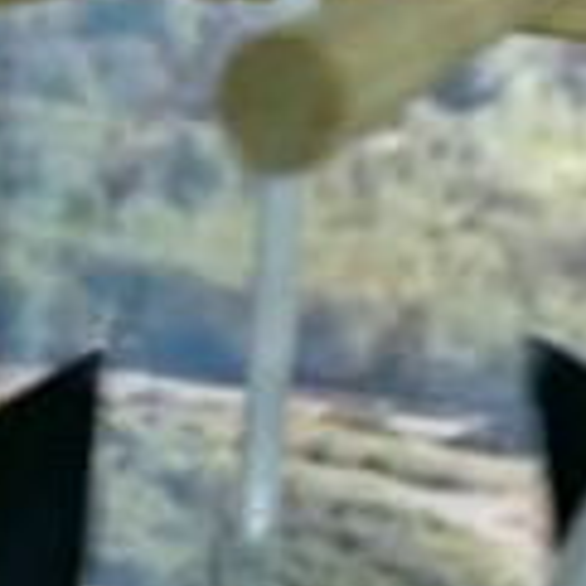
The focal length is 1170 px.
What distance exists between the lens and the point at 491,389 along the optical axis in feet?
0.55

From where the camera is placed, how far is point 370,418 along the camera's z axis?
17.5cm

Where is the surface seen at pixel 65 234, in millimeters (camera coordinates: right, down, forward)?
(-36, -9, 185)

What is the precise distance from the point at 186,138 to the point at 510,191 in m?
0.05

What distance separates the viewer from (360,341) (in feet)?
0.56

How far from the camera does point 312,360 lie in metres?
0.18

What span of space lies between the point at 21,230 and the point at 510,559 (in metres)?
0.09

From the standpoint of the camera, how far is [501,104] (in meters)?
0.15

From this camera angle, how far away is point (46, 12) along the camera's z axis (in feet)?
0.57

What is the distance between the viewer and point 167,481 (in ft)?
0.64

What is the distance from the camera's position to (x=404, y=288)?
16.7 centimetres

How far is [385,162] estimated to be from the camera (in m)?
0.16

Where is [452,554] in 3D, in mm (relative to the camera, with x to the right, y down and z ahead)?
(24, 39, 177)

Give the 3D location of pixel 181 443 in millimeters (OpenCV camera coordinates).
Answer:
(-18, 24, 190)

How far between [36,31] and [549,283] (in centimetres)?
8.5

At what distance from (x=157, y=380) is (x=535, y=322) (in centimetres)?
6.2

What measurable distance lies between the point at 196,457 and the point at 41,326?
1.32 inches
